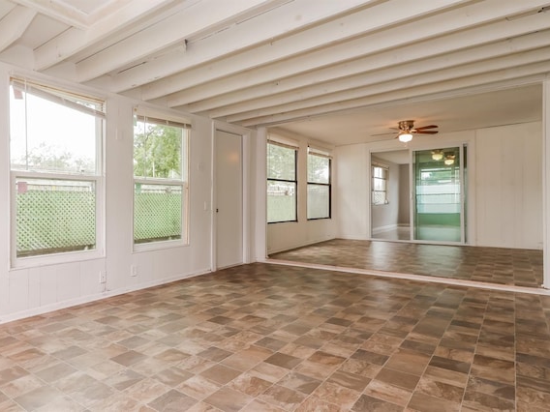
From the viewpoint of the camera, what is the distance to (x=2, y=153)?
10.4ft

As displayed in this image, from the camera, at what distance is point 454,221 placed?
7.75m

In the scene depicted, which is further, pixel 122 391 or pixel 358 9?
pixel 358 9

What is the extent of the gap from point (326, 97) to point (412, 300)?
269cm

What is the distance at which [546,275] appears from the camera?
3.82 metres

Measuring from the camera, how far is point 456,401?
176 cm

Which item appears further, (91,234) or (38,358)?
(91,234)

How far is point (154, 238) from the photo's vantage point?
457cm

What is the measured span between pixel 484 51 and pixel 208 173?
12.4 feet

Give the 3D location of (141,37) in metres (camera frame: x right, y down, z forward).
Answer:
(-1.13, -1.44, 2.95)

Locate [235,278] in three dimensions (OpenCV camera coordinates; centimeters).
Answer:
(-56, 104, 489)

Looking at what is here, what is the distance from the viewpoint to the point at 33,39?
10.3 feet

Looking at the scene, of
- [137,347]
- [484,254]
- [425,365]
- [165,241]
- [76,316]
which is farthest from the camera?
[484,254]

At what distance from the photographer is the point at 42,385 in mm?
2062

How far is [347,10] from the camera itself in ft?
7.58

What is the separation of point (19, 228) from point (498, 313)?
4.62m

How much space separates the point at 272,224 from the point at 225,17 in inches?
197

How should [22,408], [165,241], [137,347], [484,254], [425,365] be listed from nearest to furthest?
[22,408] < [425,365] < [137,347] < [165,241] < [484,254]

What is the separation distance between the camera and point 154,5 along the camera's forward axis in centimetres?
223

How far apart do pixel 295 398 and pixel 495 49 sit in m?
3.32

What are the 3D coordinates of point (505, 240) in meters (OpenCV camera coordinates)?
(5.05, 0.75, 7.21)

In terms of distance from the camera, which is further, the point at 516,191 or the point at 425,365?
the point at 516,191

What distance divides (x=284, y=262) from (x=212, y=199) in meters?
1.69
